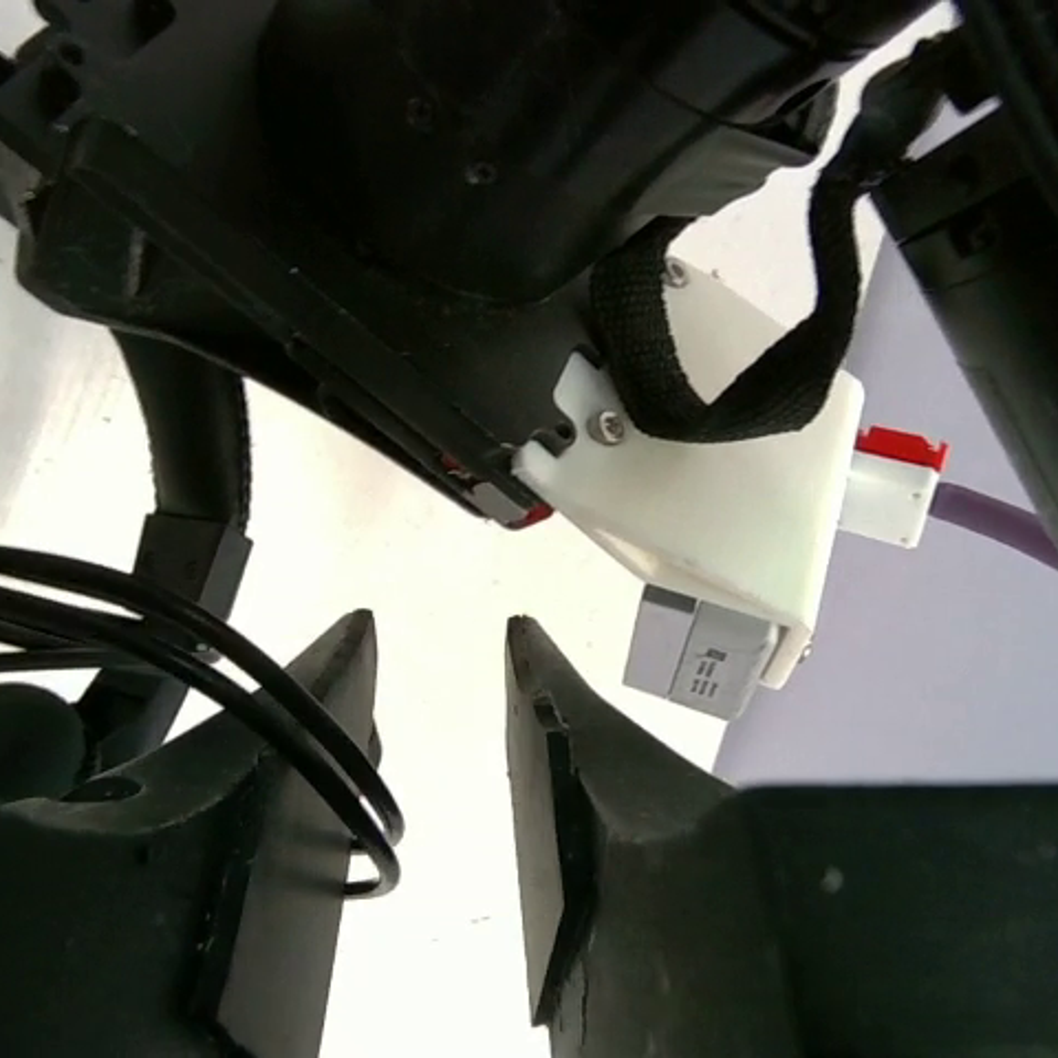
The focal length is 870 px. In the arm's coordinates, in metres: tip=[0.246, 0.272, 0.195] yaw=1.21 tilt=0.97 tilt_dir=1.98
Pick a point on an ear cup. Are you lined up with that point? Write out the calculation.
Ear cup: at (12, 739)
Spot straight below the gripper: (218, 554)
Gap right in the picture ≈ -0.053 m
Gap up in the picture ≈ -0.020 m
Picture right, in the arm's axes = (cos(yaw), sin(yaw)) = (cos(1.21), sin(1.21)) = (0.353, 0.936)
Picture up, in the arm's axes = (-sin(yaw), cos(yaw)) = (-0.936, 0.353)
Move = gap right × picture right + gap up × picture up = -0.053 × (0.353, 0.936) + (-0.020) × (-0.936, 0.353) = (0.000, -0.057) m
New position = tip + move = (0.246, 0.272) + (0.000, -0.057) = (0.246, 0.215) m
Length of the move = √(0.000² + (-0.057)²) = 0.057 m
Lined up (within 0.02 m)? 0.057 ≥ 0.02, so no
